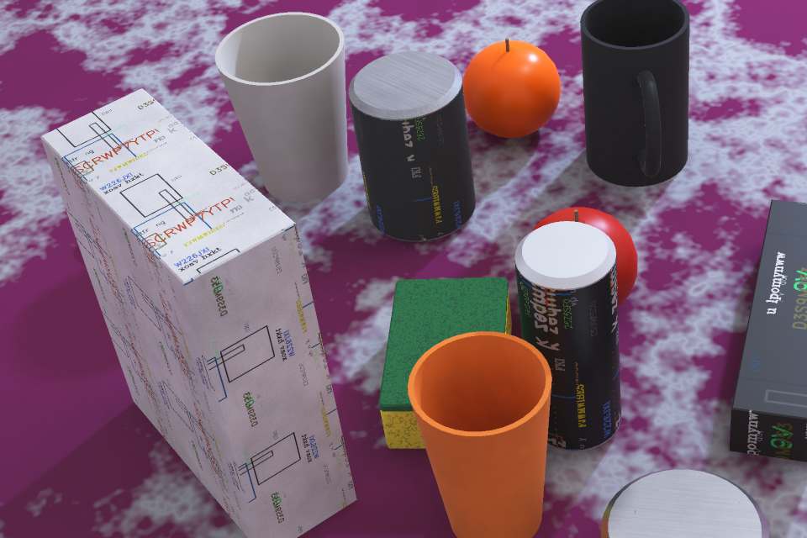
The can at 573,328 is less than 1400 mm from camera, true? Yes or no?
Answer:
Yes.
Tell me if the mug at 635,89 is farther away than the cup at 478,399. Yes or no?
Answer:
Yes.
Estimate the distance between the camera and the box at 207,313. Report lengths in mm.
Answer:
Approximately 688 mm.
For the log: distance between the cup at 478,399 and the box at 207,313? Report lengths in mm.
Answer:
Approximately 174 mm.
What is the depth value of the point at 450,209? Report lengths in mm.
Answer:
Approximately 974 mm.
